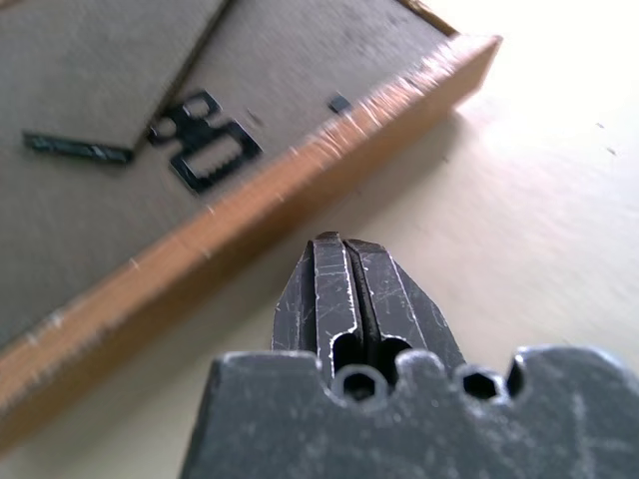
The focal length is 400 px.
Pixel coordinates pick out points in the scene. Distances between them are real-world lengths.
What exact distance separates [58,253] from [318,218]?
2.73 inches

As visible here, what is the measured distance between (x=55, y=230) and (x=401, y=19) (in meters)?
0.12

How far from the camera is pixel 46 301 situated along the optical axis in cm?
9.6

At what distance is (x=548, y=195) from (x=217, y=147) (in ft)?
0.32

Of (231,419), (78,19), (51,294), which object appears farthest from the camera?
(78,19)

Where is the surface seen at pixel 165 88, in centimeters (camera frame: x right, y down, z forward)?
(-4.6, -4.6, 12.0)

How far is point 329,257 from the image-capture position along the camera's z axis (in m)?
0.08

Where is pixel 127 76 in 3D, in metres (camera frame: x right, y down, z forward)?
(-0.058, -0.051, 0.121)

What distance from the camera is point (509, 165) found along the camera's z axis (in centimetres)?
12.2

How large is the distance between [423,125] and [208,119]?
0.07 meters

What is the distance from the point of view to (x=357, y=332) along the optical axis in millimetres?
65

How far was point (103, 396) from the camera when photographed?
100mm

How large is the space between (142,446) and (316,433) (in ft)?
0.23

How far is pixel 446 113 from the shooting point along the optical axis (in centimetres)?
12.7

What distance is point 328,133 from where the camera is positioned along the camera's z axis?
103 mm

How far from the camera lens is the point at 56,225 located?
10.4 centimetres

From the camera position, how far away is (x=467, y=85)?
12.2cm

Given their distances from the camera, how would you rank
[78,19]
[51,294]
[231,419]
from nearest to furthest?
[231,419] → [51,294] → [78,19]

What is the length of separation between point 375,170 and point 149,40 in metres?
0.09

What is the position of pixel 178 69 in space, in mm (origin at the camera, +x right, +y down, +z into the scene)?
(-43, -53, 123)

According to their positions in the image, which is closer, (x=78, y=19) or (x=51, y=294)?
(x=51, y=294)

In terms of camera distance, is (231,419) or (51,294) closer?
(231,419)

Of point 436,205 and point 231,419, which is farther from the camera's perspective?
point 436,205
